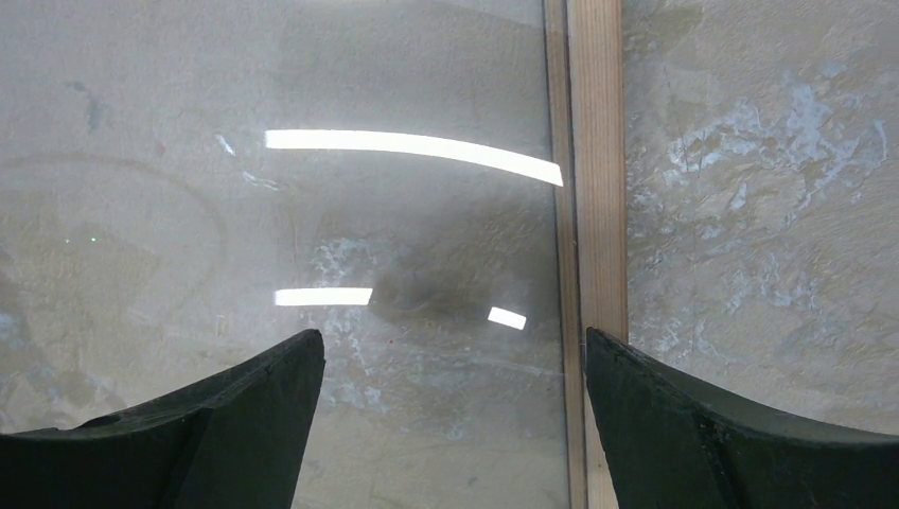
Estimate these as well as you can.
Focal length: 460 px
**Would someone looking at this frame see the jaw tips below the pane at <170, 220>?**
Yes

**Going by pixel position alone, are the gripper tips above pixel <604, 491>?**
Yes

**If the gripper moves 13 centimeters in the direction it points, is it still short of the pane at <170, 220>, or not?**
No

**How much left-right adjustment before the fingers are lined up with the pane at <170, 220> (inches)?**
Left by 4.4 inches

